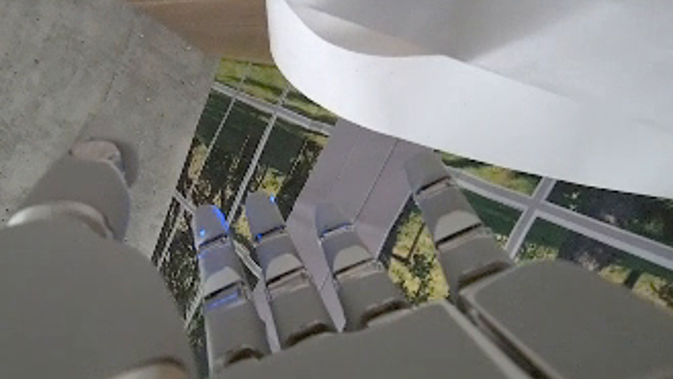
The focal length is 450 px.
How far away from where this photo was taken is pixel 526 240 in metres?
0.427

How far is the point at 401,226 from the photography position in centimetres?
50.3

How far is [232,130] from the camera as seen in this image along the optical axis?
0.772 metres

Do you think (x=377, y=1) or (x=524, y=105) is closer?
(x=377, y=1)

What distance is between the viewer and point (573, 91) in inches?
8.98

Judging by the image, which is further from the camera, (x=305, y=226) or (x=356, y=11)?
(x=305, y=226)

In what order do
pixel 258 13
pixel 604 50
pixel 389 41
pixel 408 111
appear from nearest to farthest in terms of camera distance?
pixel 604 50, pixel 389 41, pixel 408 111, pixel 258 13

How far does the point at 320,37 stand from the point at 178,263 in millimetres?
562

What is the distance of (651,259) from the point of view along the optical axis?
372 mm

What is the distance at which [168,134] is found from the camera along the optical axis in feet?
2.797

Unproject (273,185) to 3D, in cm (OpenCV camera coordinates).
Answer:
(-9.7, -0.5, 66.1)

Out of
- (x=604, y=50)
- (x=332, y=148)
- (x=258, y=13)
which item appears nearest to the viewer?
(x=604, y=50)

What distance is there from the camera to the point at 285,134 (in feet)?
2.228

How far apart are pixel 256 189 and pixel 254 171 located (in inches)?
1.23

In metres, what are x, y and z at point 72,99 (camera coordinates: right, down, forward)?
(-0.451, -0.142, 0.717)

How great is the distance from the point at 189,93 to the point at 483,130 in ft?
2.174

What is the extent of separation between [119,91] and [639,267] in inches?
29.69

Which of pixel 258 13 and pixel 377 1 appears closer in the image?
pixel 377 1

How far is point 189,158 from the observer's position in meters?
0.842

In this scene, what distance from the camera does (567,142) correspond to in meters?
0.316

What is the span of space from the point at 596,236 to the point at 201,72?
70.8 centimetres

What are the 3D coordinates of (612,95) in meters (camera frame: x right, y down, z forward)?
(0.114, -0.036, 0.224)

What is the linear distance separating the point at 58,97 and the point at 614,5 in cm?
75.6
